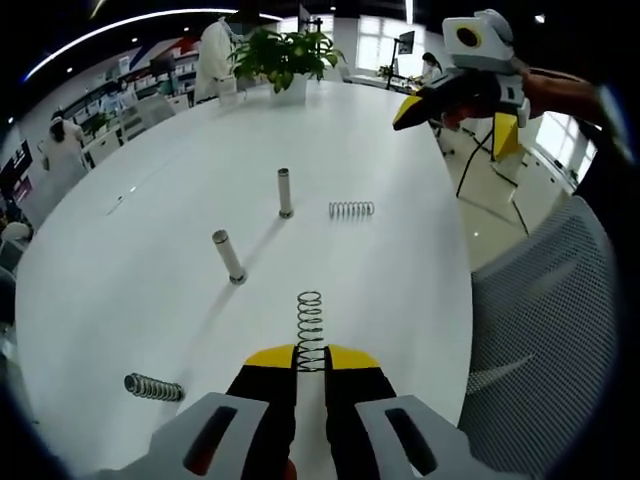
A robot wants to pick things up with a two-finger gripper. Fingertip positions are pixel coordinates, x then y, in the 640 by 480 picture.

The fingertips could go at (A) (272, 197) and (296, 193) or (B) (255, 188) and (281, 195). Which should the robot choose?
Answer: A

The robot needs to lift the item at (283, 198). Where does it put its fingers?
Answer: [[265, 204], [303, 187]]

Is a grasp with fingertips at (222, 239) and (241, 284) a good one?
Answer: Yes

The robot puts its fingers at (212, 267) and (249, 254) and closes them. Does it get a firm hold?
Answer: Yes

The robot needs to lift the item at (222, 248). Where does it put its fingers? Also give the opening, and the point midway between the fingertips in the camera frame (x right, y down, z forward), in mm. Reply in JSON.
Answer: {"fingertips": [[211, 269], [248, 250]], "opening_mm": 35, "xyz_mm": [-69, 9, 164]}

